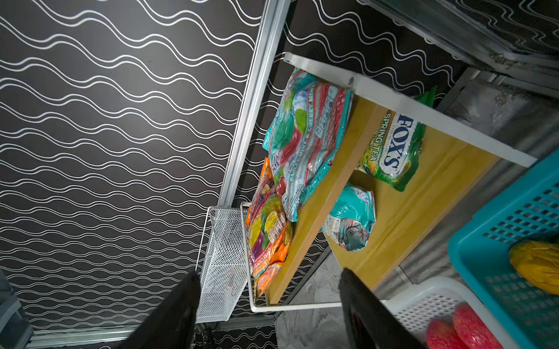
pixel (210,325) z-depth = 83 centimeters
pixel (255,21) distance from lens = 30 centimeters
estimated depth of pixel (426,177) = 27 centimeters
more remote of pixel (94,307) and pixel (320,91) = pixel (94,307)
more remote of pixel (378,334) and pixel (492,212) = pixel (492,212)
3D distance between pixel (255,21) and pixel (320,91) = 21 centimeters
